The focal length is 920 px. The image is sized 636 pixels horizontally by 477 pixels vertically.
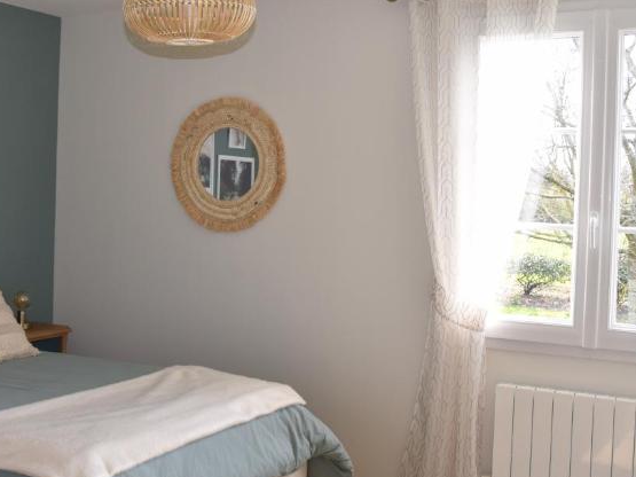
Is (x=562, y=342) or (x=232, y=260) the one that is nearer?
(x=562, y=342)

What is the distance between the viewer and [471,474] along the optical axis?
429 centimetres

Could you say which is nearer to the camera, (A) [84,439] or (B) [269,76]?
(A) [84,439]

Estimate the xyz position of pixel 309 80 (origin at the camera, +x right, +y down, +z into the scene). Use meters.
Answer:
(-0.04, -0.83, 4.80)

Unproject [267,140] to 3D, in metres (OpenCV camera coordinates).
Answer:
(-0.27, -0.53, 4.92)

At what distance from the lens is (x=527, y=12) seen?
4.22 m

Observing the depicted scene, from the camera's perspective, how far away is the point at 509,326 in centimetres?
439

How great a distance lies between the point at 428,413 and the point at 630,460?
35.9 inches

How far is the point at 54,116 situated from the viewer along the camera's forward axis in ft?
18.1

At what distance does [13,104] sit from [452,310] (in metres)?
2.78

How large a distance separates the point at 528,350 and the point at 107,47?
295 centimetres

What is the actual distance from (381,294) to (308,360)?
547 millimetres

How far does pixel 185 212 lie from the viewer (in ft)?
17.0

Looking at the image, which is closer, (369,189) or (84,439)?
(84,439)

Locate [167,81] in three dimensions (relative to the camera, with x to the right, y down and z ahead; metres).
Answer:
(-0.87, -0.91, 5.21)

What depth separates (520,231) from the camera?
14.4 ft

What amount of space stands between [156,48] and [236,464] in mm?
2620

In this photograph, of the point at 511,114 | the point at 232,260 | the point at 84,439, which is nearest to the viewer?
the point at 84,439

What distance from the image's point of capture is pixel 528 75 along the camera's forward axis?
4.20 m

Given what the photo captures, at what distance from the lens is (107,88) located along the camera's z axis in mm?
5397

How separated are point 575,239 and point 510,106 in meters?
0.67

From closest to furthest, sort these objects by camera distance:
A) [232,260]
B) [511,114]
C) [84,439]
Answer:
1. [84,439]
2. [511,114]
3. [232,260]

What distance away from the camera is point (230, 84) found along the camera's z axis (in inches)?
198
